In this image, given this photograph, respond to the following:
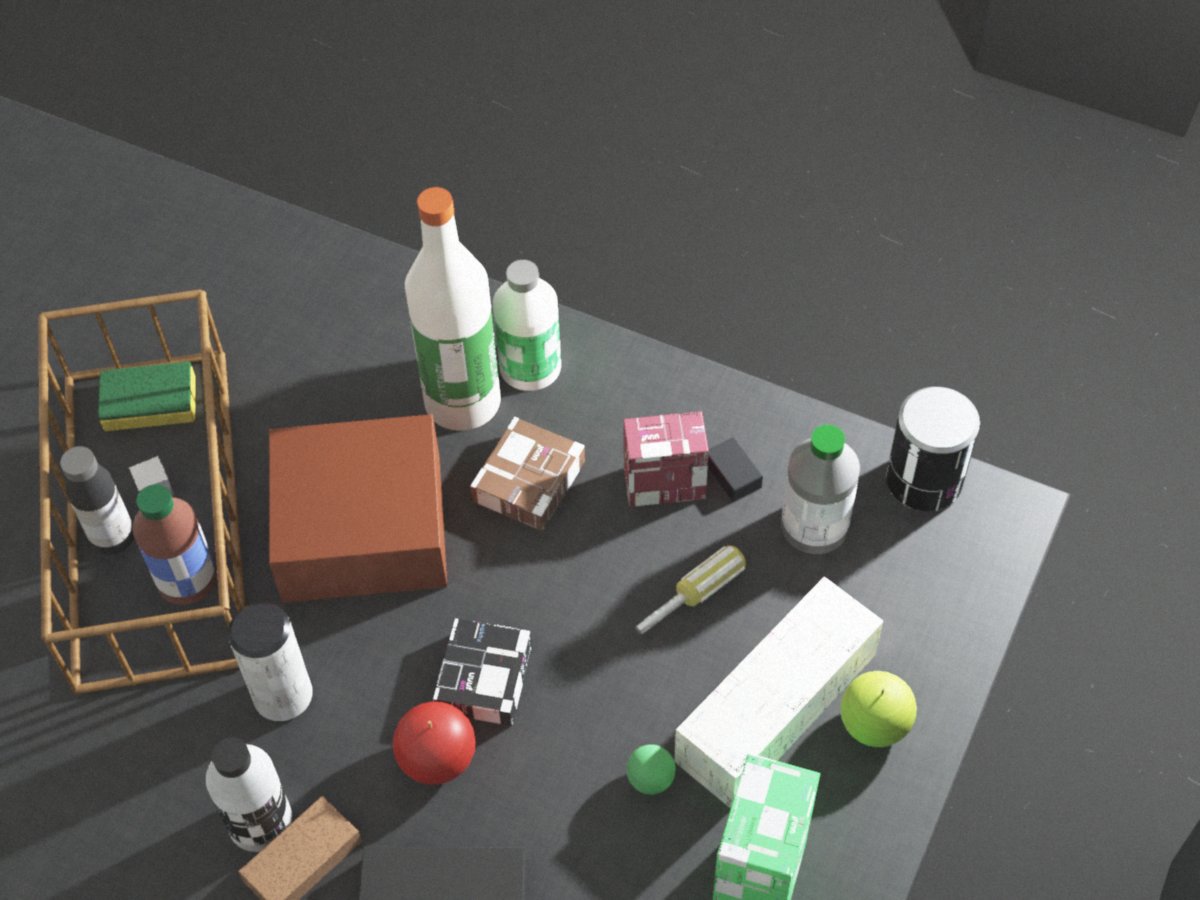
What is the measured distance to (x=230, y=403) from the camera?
1856 millimetres

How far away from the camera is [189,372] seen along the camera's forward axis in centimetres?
184.7

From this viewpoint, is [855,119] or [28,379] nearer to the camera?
[28,379]

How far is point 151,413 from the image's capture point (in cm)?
182.2

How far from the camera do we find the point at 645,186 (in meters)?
2.930

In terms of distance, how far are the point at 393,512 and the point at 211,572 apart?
18.5 cm

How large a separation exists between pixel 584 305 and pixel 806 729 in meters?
1.260

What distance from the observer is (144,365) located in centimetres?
187.3

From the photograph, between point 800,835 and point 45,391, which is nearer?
point 800,835

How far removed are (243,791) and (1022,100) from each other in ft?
6.535

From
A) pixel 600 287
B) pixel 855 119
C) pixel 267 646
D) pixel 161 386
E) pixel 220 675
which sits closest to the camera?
pixel 267 646

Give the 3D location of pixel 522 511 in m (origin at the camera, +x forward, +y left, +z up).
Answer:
(1.755, 0.074, -0.058)

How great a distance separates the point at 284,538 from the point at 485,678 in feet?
0.736

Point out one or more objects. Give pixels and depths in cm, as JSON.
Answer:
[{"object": "box", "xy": [355, 508], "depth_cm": 169.8}]

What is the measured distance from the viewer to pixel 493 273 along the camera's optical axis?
2838 mm

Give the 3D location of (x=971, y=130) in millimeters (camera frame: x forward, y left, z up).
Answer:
(2984, -600, 516)

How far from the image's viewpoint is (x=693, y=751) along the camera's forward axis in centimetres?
158.3

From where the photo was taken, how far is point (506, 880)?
1.552 metres
